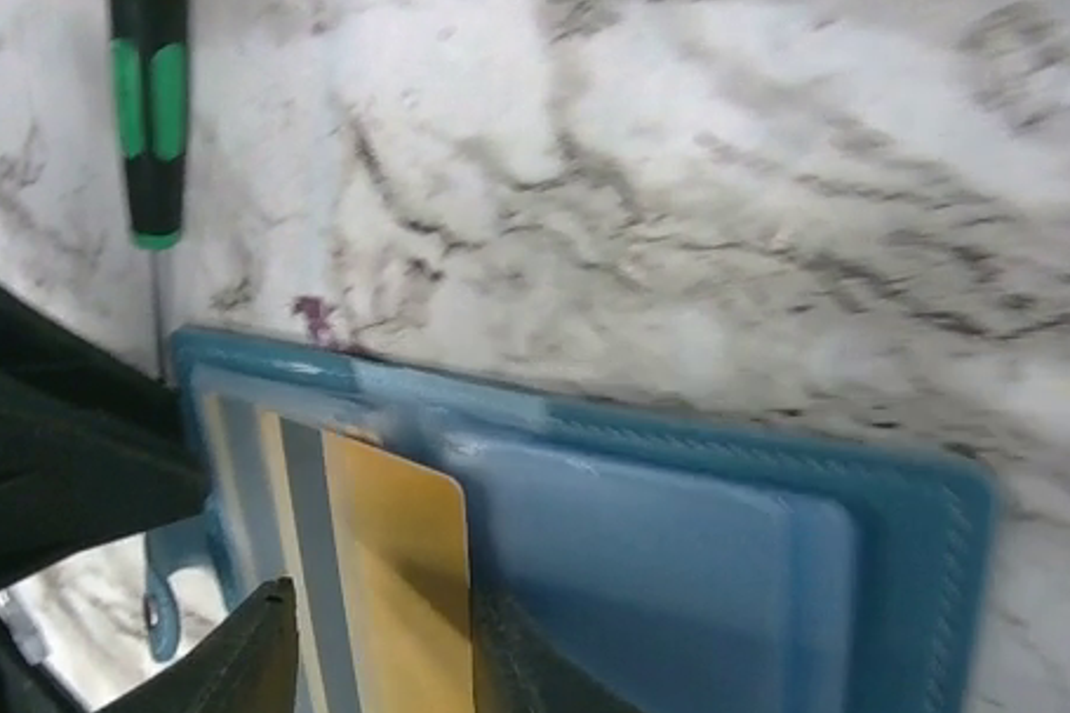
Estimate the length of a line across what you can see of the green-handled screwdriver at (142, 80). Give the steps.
Real span ~ 1.3 cm
Opposite edges: (114, 80), (189, 80)
Apparent span = 189 - 114 = 75 px
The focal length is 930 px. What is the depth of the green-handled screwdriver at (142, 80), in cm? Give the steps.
Distance from the camera = focal length * real span / apparent span = 930 * 1.3 / 75 = 16.1 cm
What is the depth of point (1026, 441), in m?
0.099
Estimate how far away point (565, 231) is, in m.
0.128
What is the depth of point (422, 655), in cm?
17.6
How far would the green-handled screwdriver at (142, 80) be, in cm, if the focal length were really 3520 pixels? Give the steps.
Distance from the camera = focal length * real span / apparent span = 3520 * 1.3 / 75 = 61.0 cm
